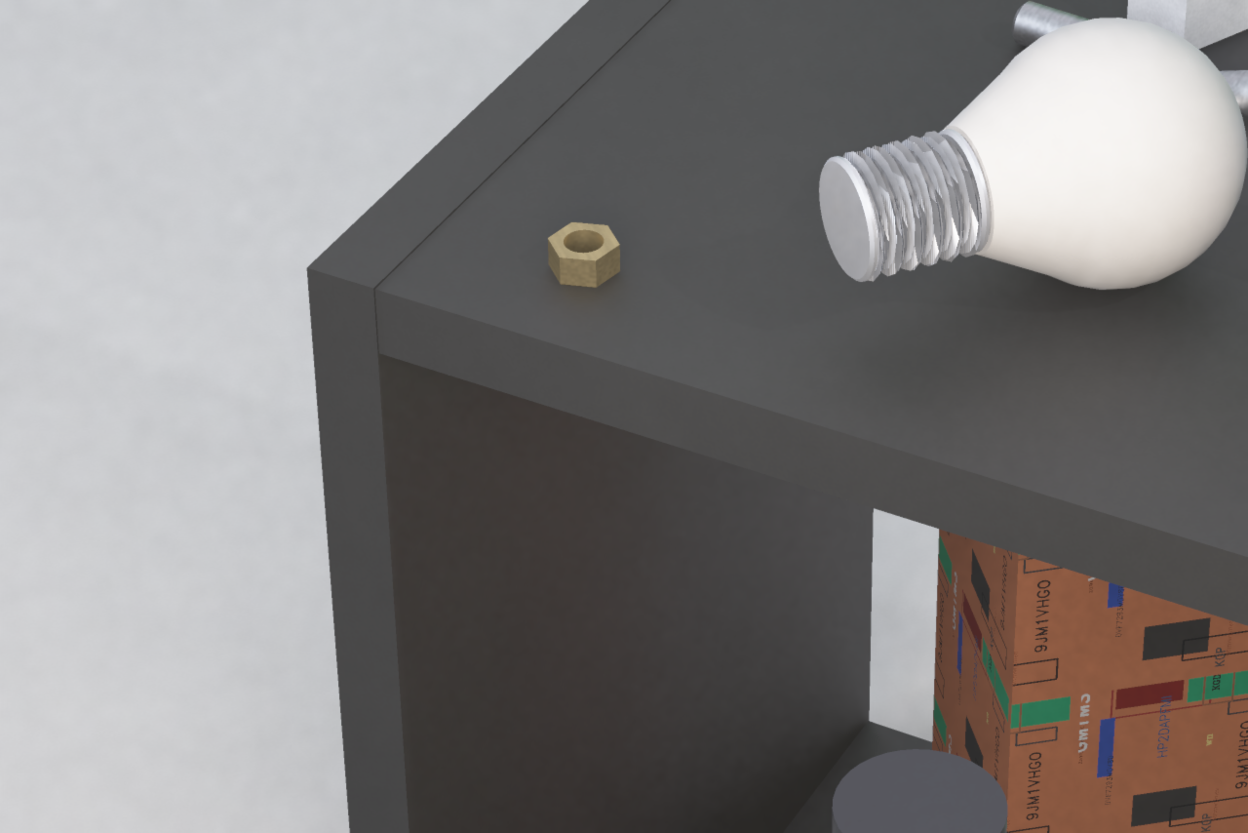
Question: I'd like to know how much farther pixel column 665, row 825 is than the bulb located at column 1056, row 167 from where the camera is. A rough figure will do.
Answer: 26 centimeters

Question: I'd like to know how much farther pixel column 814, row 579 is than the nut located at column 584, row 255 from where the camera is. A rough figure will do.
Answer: 27 centimeters

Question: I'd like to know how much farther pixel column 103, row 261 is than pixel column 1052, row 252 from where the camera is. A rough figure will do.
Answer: 59 centimeters

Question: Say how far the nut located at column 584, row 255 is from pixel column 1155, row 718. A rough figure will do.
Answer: 23 centimeters

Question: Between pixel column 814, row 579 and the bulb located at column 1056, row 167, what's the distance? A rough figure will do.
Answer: 32 centimeters

